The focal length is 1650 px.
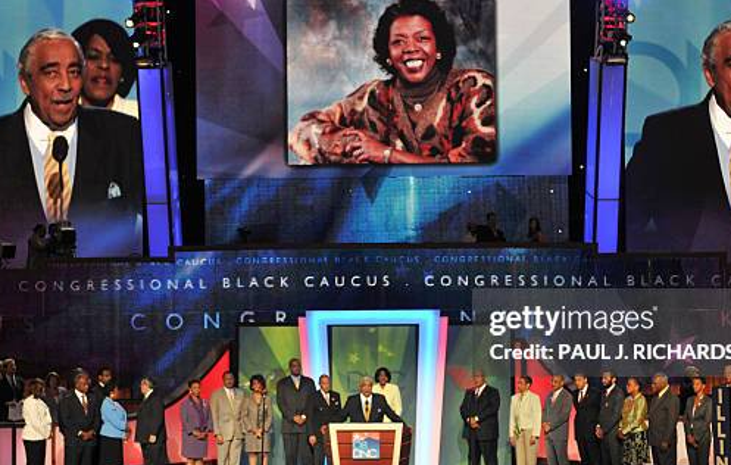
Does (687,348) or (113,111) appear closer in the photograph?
(687,348)

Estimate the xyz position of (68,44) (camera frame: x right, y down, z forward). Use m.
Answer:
(-4.27, -2.70, 23.80)

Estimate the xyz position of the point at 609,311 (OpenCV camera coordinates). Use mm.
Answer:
(2857, 921, 19252)

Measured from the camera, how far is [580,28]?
22809 millimetres

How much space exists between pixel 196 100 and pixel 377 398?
7.66 metres

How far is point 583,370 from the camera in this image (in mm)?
19239

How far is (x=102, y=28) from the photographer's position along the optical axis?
2357 cm

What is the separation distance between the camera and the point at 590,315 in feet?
63.2

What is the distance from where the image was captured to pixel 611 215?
72.0ft

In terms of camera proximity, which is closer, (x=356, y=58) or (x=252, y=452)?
(x=252, y=452)

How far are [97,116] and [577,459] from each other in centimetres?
889

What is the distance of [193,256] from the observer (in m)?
19.5

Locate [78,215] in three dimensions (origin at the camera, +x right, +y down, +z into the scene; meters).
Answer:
(-4.09, -0.24, 23.57)

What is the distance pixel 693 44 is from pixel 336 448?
33.1 ft

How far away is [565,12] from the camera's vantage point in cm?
2266

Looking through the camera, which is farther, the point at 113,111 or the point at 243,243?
the point at 113,111

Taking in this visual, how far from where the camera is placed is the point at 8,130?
23.8 meters

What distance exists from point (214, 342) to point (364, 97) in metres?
5.28

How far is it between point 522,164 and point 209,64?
458 cm

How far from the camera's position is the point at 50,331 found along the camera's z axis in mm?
19573

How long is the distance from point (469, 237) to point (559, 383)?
560cm
